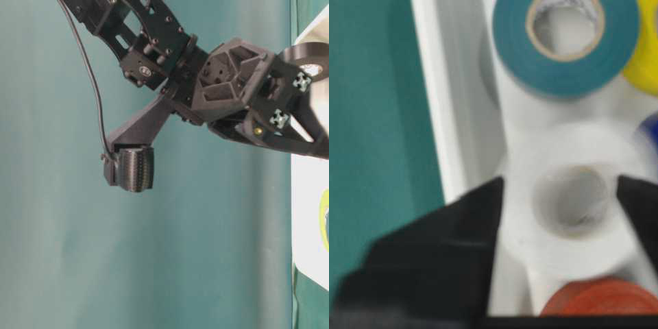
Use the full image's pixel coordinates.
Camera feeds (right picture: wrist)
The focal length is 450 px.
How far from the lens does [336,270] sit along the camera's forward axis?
0.718 ft

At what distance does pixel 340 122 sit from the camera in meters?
0.22

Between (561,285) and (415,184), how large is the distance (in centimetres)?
9.6

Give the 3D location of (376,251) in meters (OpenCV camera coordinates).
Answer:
(-0.022, 0.017, 0.084)

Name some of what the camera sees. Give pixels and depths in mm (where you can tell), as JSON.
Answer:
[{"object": "white case", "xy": [451, 103]}, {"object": "red roll", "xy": [602, 298], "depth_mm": 224}, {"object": "white tape roll", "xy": [574, 206], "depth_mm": 236}, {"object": "teal roll", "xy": [564, 41], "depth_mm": 247}]

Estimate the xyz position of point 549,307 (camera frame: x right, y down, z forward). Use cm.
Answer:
(2.9, 7.4, 22.8)

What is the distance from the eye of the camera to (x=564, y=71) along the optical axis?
0.713 ft

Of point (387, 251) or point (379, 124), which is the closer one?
point (387, 251)

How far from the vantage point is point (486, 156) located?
0.23m

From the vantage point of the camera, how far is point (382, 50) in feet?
0.75

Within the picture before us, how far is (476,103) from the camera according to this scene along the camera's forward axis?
9.27 inches

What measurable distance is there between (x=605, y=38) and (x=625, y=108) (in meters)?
0.05

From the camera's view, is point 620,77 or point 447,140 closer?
point 447,140

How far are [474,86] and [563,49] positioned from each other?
0.05 m

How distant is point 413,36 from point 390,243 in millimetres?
167

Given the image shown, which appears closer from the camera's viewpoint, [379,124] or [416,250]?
[416,250]

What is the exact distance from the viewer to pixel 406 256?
83 mm

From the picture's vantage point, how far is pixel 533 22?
0.22 metres
